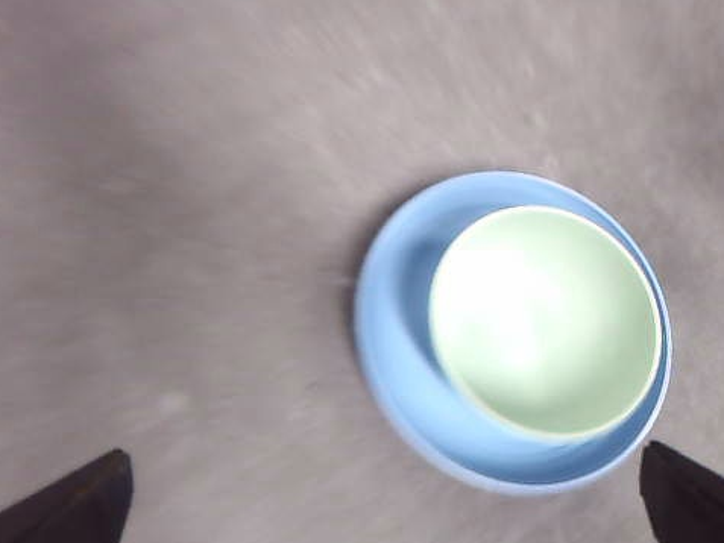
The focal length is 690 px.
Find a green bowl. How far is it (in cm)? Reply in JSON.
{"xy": [545, 322], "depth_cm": 44.6}
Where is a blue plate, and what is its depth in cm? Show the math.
Pixel: (454, 436)
Opposite edges: (513, 172), (513, 493)
Size in pixels = 493 - 172 = 321 px
True size ≈ 20.4 cm
Distance = focal length · true size / size in pixels = 690 · 20.4 / 321 = 43.9 cm
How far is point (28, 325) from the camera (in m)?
0.396
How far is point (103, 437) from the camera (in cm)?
38.7
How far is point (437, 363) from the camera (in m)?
0.425
